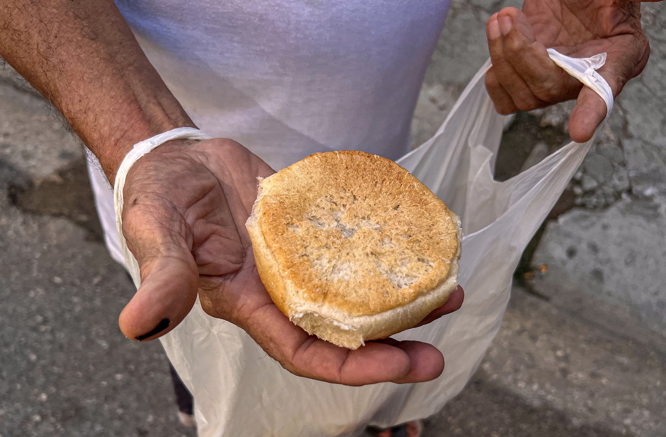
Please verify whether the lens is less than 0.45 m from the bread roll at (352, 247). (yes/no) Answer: yes
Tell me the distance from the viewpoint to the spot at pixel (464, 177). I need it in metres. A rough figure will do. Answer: Roughly 0.44 m from the viewpoint.
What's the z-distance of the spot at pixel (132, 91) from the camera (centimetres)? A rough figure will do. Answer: 34 cm from the camera.
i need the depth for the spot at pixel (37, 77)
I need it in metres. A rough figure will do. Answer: Estimated at 0.34 m.
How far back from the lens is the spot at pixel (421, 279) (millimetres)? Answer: Looks like 319 mm.
